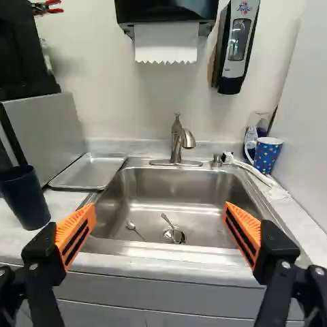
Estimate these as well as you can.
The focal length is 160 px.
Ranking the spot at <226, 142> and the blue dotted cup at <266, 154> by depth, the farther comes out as the spot at <226, 142>.
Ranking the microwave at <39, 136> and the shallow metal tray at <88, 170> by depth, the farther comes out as the shallow metal tray.
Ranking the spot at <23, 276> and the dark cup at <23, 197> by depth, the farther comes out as the dark cup at <23, 197>.
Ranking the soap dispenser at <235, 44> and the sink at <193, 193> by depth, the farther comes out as the sink.
